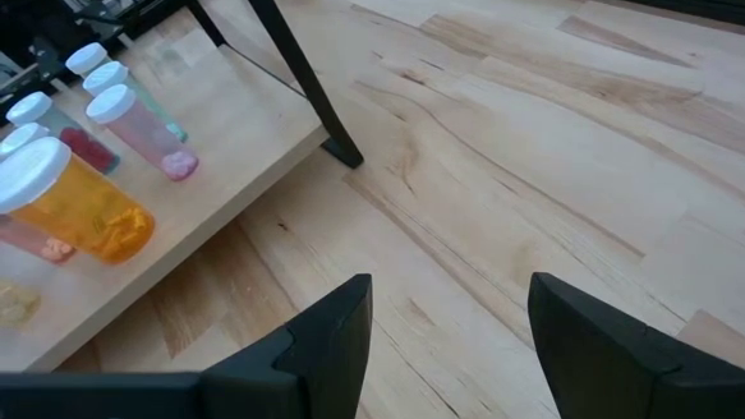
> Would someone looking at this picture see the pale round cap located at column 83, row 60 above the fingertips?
Yes.
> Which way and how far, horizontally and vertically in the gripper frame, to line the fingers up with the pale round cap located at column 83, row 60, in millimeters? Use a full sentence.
To line the gripper up with the pale round cap located at column 83, row 60 in its own frame, it should move 303 millimeters to the left and 59 millimeters up.
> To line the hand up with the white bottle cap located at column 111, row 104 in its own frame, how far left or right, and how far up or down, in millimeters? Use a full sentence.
To line the gripper up with the white bottle cap located at column 111, row 104 in its own frame, it should move 181 millimeters to the left and 35 millimeters up.
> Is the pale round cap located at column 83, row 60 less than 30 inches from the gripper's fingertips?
yes
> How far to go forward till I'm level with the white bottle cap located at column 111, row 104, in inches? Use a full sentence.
The axial distance from the jaws to the white bottle cap located at column 111, row 104 is 5.8 inches.
